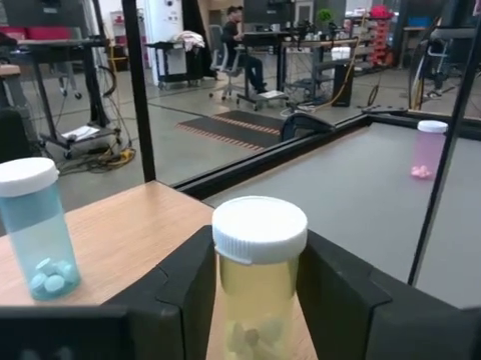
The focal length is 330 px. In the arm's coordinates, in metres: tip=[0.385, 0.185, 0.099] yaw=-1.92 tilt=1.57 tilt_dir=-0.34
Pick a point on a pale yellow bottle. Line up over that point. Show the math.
Pale yellow bottle: pixel (259, 223)
Where the gripper would land: (255, 239)
Gap right in the image: about -0.001 m
Gap up in the image: about -0.014 m, ignoring height (the point only appears above the landing spot because of the viewpoint)
Image right, in the arm's axes = (cos(yaw), sin(yaw)) = (cos(-1.92), sin(-1.92)) = (-0.342, -0.940)
Image up, in the arm's axes = (-sin(yaw), cos(yaw)) = (0.940, -0.342)
Move = gap right * image right + gap up * image up = -0.001 * (-0.342, -0.940) + (-0.014) * (0.940, -0.342) = (-0.013, 0.006) m
New position = tip + move = (0.385, 0.185) + (-0.013, 0.006) = (0.372, 0.191) m
Length of the move = sqrt((-0.013)^2 + 0.006^2) = 0.014 m
Already lined up (within 0.02 m)? 0.014 < 0.02, so yes
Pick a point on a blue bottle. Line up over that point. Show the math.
Blue bottle: pixel (20, 180)
Where the gripper would land: (255, 239)
Gap right in the image: about -0.091 m
Gap up in the image: about 0.021 m
Image right, in the arm's axes = (cos(yaw), sin(yaw)) = (cos(-1.92), sin(-1.92)) = (-0.342, -0.940)
Image up, in the arm's axes = (-sin(yaw), cos(yaw)) = (0.940, -0.342)
Move = gap right * image right + gap up * image up = -0.091 * (-0.342, -0.940) + 0.021 * (0.940, -0.342) = (0.051, 0.078) m
New position = tip + move = (0.385, 0.185) + (0.051, 0.078) = (0.436, 0.263) m
Length of the move = sqrt(0.051^2 + 0.078^2) = 0.093 m
Already lined up (within 0.02 m)? 0.093 >= 0.02, so no
